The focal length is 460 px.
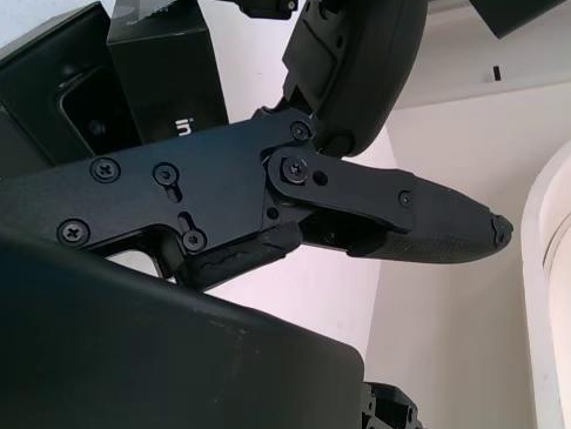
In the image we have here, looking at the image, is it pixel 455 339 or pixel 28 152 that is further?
pixel 455 339

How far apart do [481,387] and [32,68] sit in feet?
2.964

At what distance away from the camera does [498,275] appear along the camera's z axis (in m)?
0.974

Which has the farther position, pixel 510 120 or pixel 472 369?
pixel 510 120

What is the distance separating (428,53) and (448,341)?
1.080m

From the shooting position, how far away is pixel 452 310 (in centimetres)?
97.0

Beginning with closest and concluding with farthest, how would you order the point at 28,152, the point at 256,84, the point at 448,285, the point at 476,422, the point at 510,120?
the point at 28,152 → the point at 256,84 → the point at 476,422 → the point at 448,285 → the point at 510,120

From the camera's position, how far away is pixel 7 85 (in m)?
0.201

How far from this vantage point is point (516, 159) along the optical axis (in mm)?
1131

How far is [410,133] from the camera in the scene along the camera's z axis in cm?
133.5

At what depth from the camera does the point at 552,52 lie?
4.448 feet

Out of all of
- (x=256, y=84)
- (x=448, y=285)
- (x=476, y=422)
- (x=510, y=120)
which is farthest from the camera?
(x=510, y=120)

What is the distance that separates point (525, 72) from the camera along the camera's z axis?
1352mm

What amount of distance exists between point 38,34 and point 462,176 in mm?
1103

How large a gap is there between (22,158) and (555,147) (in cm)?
120.2

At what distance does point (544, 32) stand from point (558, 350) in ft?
3.556

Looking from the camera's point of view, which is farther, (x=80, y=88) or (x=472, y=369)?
(x=472, y=369)

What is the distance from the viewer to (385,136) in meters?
0.956

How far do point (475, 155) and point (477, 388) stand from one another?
611 mm

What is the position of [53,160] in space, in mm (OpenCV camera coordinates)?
(-104, -24, 218)

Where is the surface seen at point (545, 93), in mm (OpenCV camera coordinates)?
(727, -339, 1236)

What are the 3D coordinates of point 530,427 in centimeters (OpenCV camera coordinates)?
(44.3, 38.5, 77.9)

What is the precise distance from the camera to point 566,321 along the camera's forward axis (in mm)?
855
